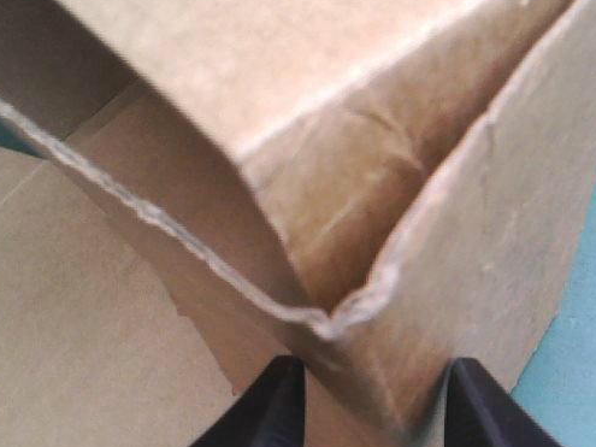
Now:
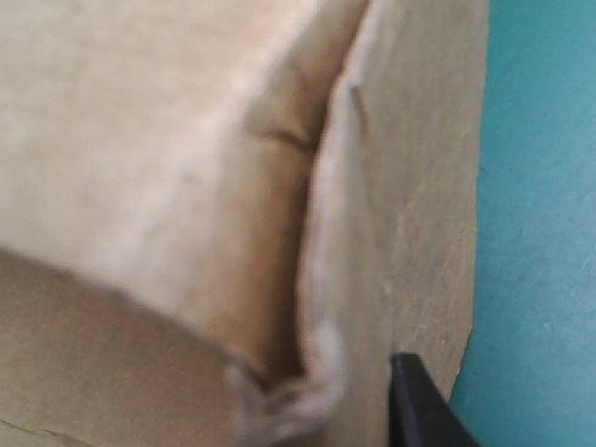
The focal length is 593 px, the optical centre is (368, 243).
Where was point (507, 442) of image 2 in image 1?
hidden
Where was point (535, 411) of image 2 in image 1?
[542, 392]
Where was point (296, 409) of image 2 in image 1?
moved
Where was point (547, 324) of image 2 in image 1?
[571, 320]
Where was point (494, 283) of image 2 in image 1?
hidden
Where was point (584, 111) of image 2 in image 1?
out of view
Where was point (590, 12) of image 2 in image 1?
out of view
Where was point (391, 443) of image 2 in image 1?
on the gripper
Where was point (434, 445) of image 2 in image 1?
on the gripper
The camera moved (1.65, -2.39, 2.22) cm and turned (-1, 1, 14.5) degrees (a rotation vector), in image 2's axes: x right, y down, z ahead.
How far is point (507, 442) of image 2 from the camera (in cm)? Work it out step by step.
Match in image 1: hidden, so can't triangulate
Depth by eye ≈ 21.3 cm
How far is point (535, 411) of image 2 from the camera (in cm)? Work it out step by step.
Match in image 1: (542, 392)
Lens distortion: small
Without the rotation = (542, 392) rotated by (1, -1, -14.5) degrees = (560, 334)
Disparity in y = 334 − 411 = -77 px
Pixels from centre = 334 − 243 = 91 px
Depth = (focal length × move down − pixels from centre × move ahead) / disparity = (593 × (-2.39) − 91 × 2.22) / (-77) = (-1417.27 − 202.02) / (-77) = -1619.29 / (-77) = 21.0 cm
